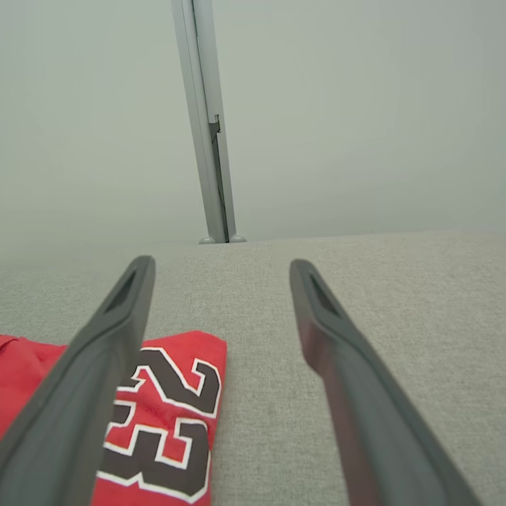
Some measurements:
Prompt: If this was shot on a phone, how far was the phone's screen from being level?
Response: About 63 deg.

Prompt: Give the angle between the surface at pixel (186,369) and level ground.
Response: About 16 deg.

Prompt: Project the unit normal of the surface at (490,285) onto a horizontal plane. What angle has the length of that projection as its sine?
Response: About 0 deg.

